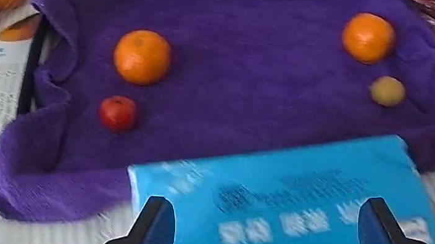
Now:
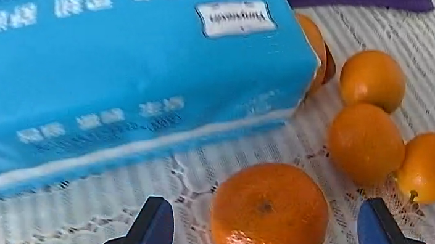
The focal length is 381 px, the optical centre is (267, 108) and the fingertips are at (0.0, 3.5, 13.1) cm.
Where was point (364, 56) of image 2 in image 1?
out of view
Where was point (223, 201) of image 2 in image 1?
out of view
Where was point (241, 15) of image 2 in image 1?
[413, 231]
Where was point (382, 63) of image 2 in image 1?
out of view
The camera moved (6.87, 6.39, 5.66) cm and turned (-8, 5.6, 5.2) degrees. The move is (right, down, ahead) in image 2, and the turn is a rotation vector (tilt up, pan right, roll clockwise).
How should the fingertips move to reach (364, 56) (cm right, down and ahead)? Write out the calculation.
In image 1: out of view, so can't triangulate
Estimated depth ≈ 17.8 cm
Right of the camera ≈ 4.7 cm
Down from the camera ≈ -2.5 cm
From the fingertips = (right, down, depth) − fingertips = (4.7, -2.5, 17.8) − (0.0, 3.5, 13.1) = (4.7, -6.0, 4.7) cm
Would the fingertips close on that exact spot? no
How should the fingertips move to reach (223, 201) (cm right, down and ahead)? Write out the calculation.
In image 1: out of view, so can't triangulate
Estimated depth ≈ 12.9 cm
Right of the camera = (x − centre x) × depth / focal length = (223 − 267) × 12.9 / 381 = -1.5 cm
Down from the camera = (y − centre y) × depth / focal length = (201 − 108) × 12.9 / 381 = 3.1 cm
From the fingertips = (right, down, depth) − fingertips = (-1.5, 3.1, 12.9) − (0.0, 3.5, 13.1) = (-1.5, -0.4, -0.2) cm
Would the fingertips close on that exact spot? yes
